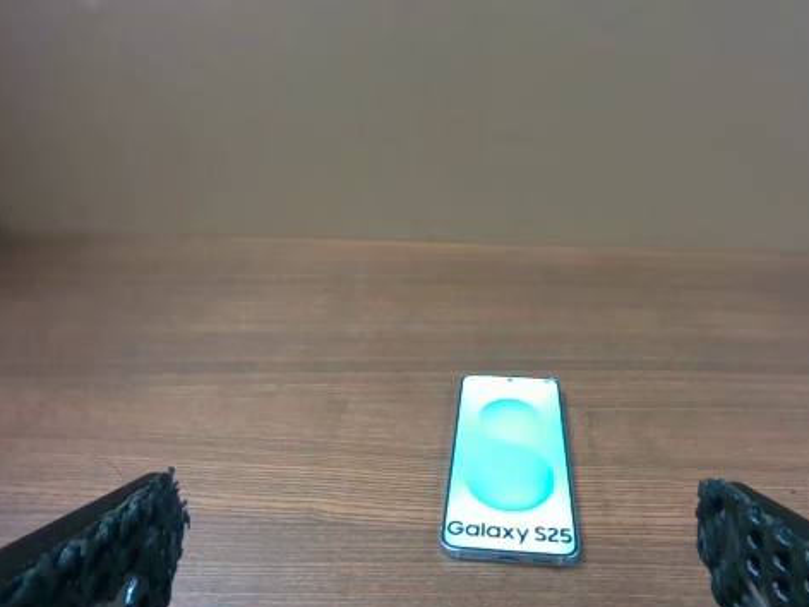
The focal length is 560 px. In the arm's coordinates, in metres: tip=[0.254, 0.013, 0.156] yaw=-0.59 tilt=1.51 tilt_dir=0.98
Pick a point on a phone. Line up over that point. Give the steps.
Phone: at (511, 467)
Where the gripper would land: below the image
Gap right in the image ≈ 0.037 m
Gap up in the image ≈ 0.170 m
Image right, in the arm's axes = (cos(yaw), sin(yaw)) = (cos(-0.59), sin(-0.59)) = (0.831, -0.556)
Image up, in the arm's axes = (-sin(yaw), cos(yaw)) = (0.556, 0.831)
Move = gap right × image right + gap up × image up = 0.037 × (0.831, -0.556) + 0.170 × (0.556, 0.831) = (0.125, 0.121) m
Target = tip + move = (0.254, 0.013) + (0.125, 0.121) = (0.379, 0.134) m
Distance to move = √(0.125² + 0.121²) = 0.174 m
Lined up before the move (within 0.02 m)? 0.174 ≥ 0.02, so no
